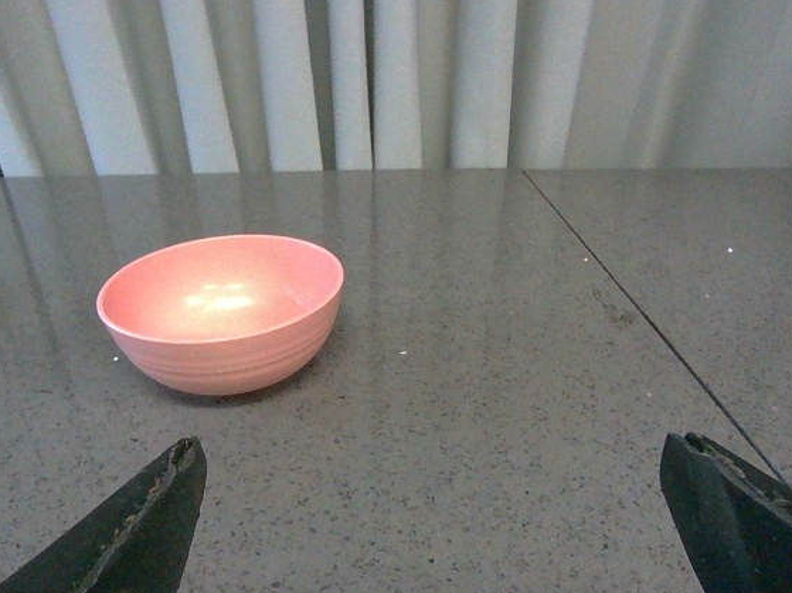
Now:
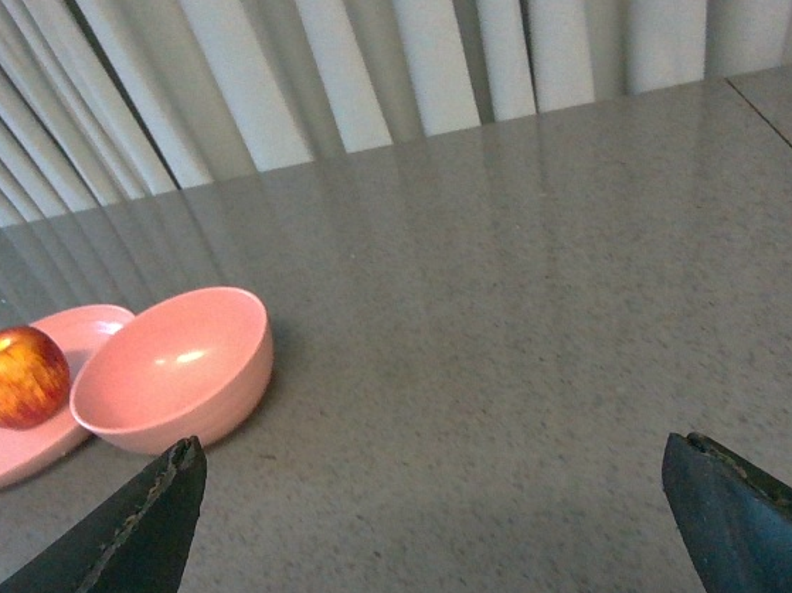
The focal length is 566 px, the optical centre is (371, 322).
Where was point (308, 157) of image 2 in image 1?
[152, 170]
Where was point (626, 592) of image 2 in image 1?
[387, 502]
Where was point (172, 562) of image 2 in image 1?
on the gripper
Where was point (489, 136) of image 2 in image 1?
[330, 182]
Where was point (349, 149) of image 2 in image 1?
[196, 170]
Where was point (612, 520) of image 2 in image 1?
[384, 449]
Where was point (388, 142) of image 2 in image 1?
[236, 170]
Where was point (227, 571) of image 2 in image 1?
out of view
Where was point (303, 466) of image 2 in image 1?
[85, 405]
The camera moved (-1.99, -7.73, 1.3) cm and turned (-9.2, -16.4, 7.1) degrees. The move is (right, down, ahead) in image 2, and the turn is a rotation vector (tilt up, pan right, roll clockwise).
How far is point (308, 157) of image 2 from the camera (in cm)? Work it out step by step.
In image 1: (152, 170)
Lens distortion: small
Corrected for the turn = (152, 170) rotated by (9.2, 16.4, -7.1) degrees = (295, 100)
Parallax in y = 100 - 157 = -57 px
Pixels from centre = 100 - 322 = -222 px
Depth = (focal length * move down - pixels from centre * move ahead) / parallax = (566 * (-7.73) - (-222) * 1.3) / (-57) = (-4375.18 - (-288.6)) / (-57) = -4086.58 / (-57) = 71.7 cm
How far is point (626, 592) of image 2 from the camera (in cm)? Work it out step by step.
In image 1: (387, 502)
Lens distortion: small
Corrected for the turn = (387, 502) rotated by (9.2, 16.4, -7.1) degrees = (569, 399)
Parallax in y = 399 - 592 = -193 px
Pixels from centre = 399 - 322 = 77 px
Depth = (focal length * move down - pixels from centre * move ahead) / parallax = (566 * (-7.73) - 77 * 1.3) / (-193) = (-4375.18 - 100.1) / (-193) = -4475.28 / (-193) = 23.2 cm
